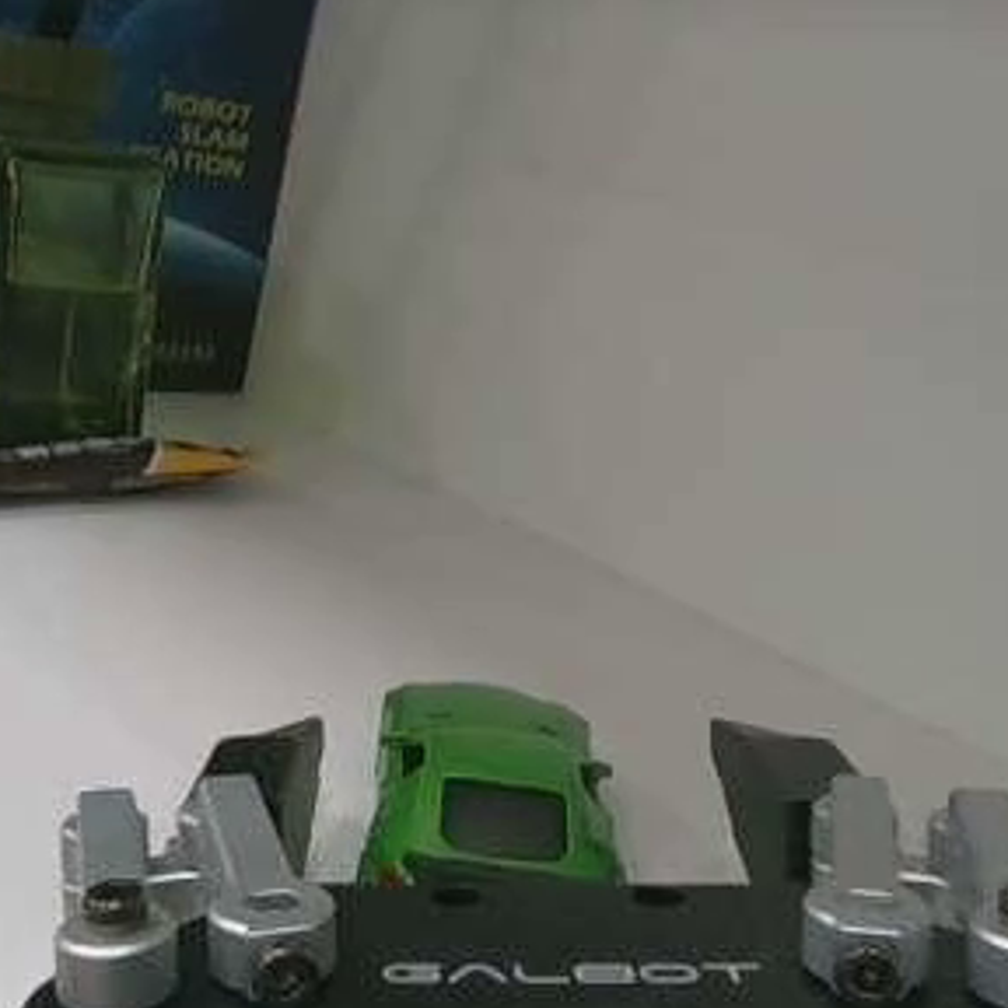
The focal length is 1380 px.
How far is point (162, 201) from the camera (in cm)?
38.1
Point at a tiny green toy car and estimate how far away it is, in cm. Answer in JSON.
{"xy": [491, 775], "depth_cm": 20.8}
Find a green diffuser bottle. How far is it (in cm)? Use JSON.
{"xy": [33, 222], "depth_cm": 36.2}
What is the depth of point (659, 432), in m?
0.363
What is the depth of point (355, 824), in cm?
23.9
